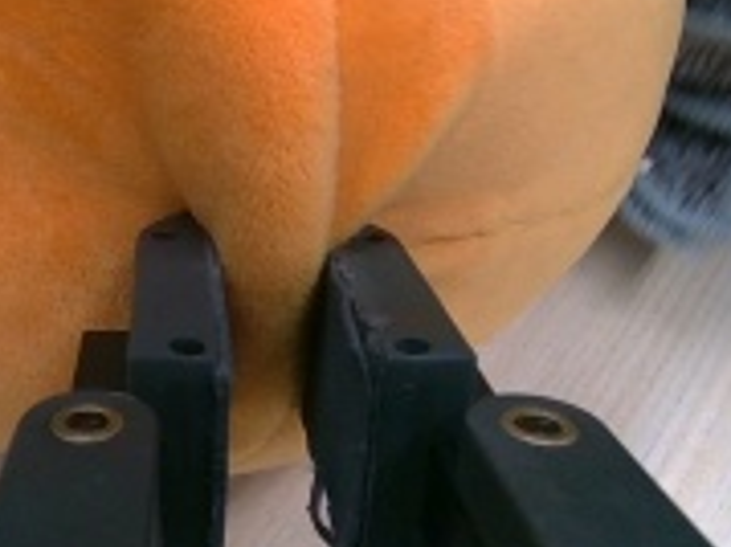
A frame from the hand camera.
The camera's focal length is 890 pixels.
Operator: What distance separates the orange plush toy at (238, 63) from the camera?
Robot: 0.083 metres
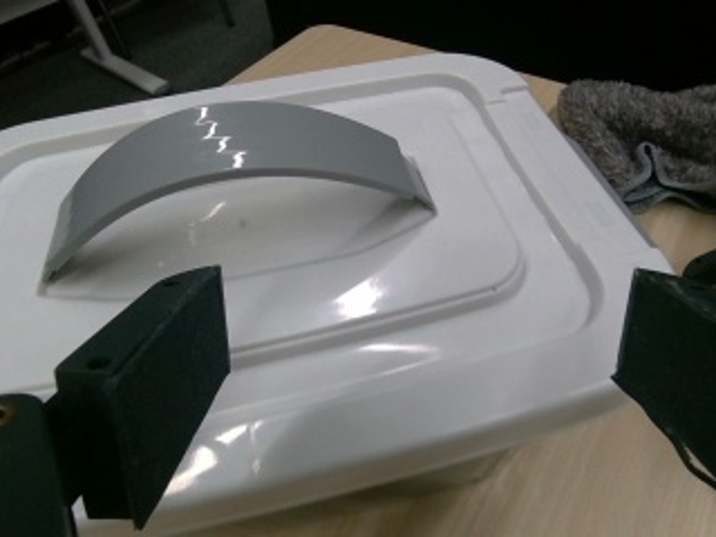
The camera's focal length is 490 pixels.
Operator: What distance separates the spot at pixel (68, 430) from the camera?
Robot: 0.063 metres
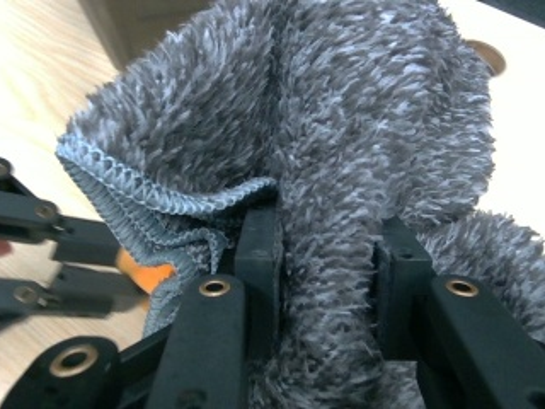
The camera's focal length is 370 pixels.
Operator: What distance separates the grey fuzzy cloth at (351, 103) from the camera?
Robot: 0.082 metres
